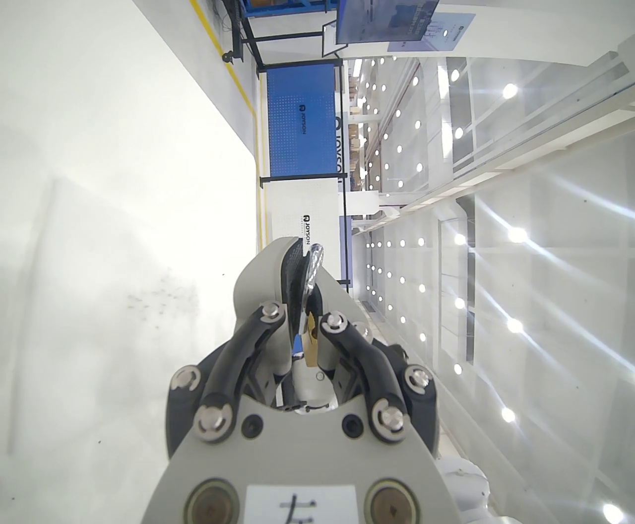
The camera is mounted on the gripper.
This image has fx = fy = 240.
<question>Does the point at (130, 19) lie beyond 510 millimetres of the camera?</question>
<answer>No</answer>
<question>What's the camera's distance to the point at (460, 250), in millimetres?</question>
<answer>4514 millimetres</answer>
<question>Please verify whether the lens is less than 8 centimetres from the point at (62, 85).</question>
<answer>No</answer>
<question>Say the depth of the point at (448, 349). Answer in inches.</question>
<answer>188 inches</answer>
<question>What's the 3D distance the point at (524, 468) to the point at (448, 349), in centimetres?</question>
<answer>215 centimetres</answer>
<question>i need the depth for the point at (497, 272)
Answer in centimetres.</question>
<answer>387 centimetres</answer>
